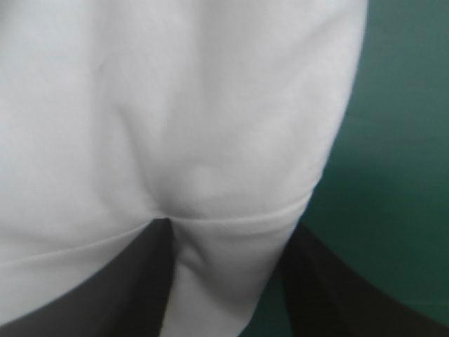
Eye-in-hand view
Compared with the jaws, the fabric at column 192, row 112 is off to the left.
